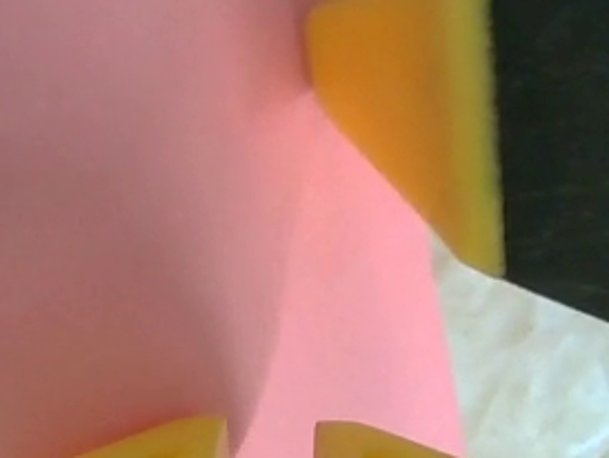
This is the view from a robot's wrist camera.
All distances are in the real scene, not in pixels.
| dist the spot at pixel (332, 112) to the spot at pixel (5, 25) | 41 millimetres |
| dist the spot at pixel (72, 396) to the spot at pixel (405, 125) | 59 millimetres |
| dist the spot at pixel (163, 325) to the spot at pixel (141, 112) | 30 millimetres |
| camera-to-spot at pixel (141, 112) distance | 107 millimetres |
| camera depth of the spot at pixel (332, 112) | 111 millimetres |
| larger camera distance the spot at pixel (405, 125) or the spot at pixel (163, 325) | the spot at pixel (163, 325) |
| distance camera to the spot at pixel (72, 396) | 115 millimetres |
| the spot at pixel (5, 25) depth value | 94 millimetres |
